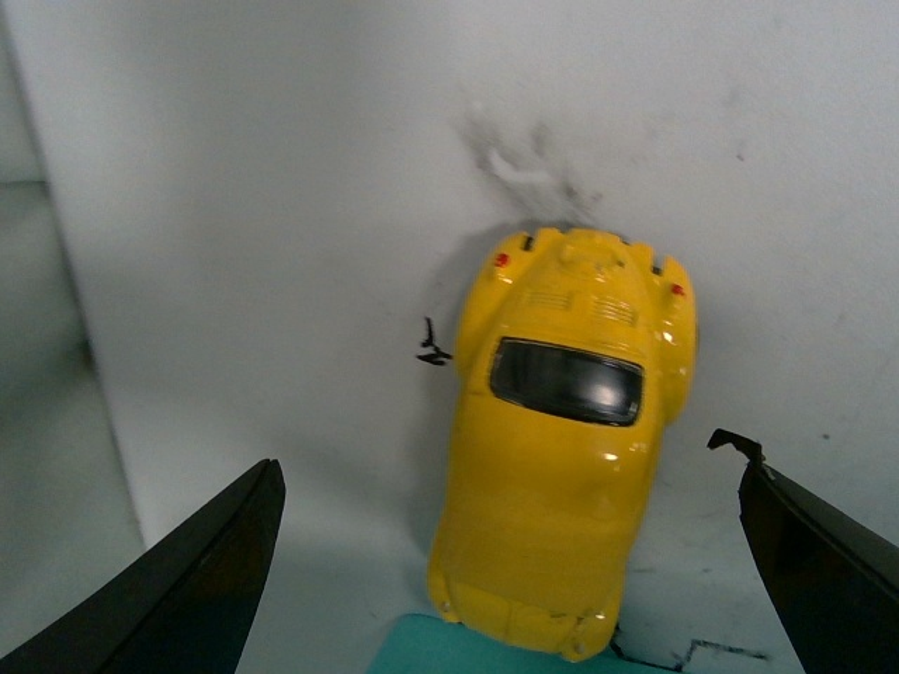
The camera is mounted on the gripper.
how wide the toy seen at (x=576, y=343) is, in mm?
About 35 mm
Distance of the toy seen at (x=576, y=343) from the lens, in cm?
About 9.2 cm
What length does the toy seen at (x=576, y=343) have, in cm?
About 8.3 cm
